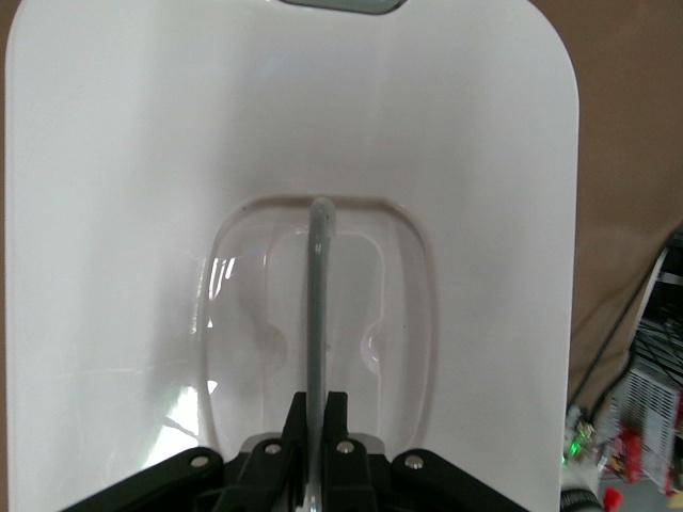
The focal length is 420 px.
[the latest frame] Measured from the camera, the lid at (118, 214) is 192 millimeters away.
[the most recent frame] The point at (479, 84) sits 204 millimeters from the camera.
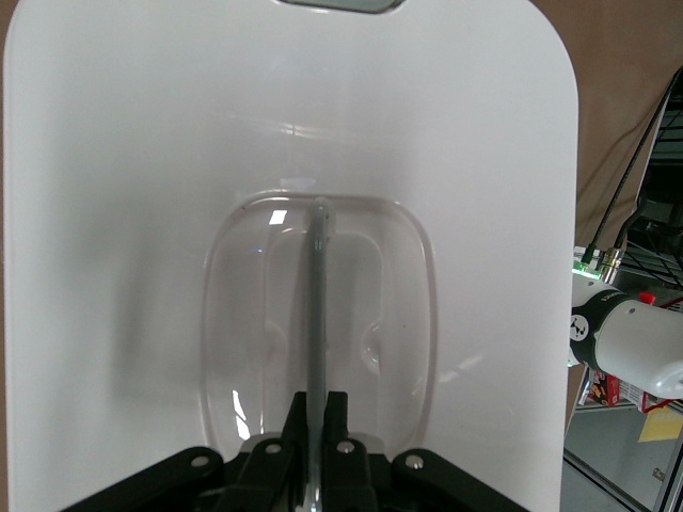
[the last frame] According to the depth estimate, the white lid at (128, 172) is 196 millimeters from the camera.
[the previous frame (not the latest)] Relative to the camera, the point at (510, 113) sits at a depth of 206 millimeters.
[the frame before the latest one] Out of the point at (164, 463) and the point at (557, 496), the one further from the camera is the point at (557, 496).
